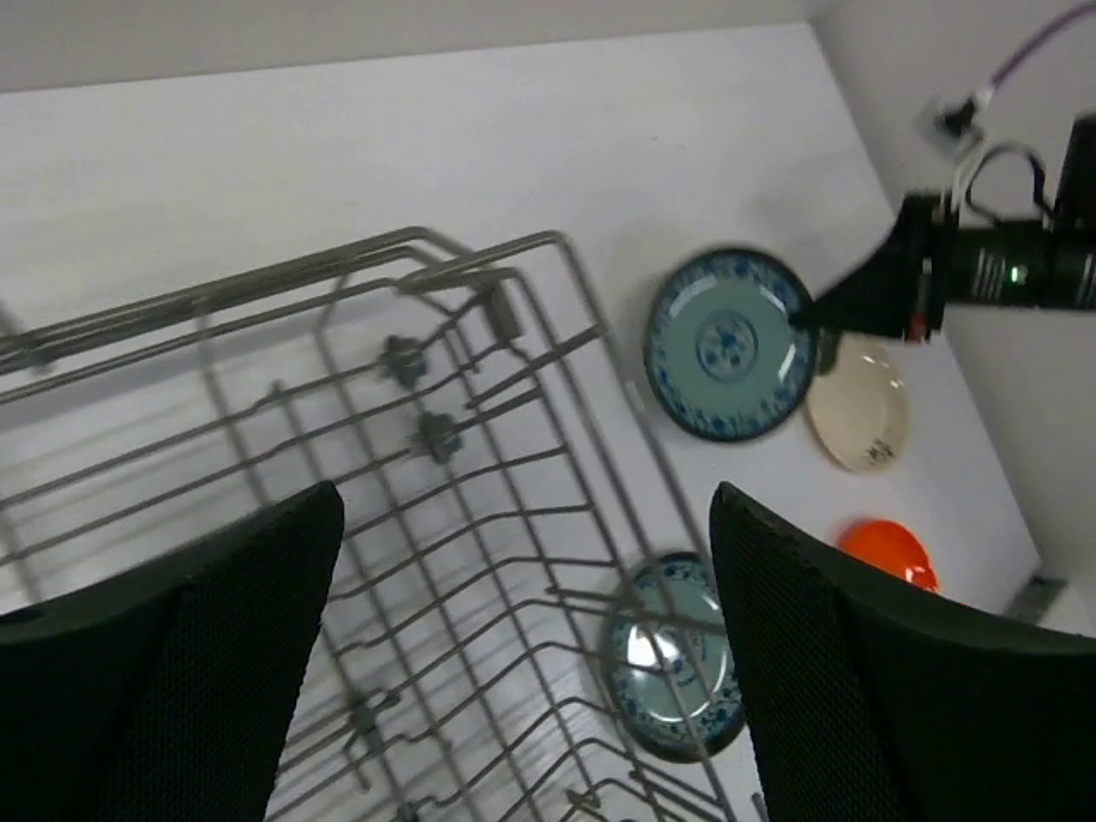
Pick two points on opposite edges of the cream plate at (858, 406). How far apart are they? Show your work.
Real span ≈ 11.3 cm
Edge pixels: (836, 367), (893, 463)
Span in the image = sqrt((893 - 836)^2 + (463 - 367)^2) = 112 px
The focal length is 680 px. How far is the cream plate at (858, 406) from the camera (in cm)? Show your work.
Depth = focal length * real span / span in the image = 680 * 11.3 / 112 = 68.6 cm
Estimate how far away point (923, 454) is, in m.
0.718
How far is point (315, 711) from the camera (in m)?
0.385
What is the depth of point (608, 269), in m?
0.555
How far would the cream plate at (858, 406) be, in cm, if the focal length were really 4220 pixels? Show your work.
Depth = focal length * real span / span in the image = 4220 * 11.3 / 112 = 425.8 cm
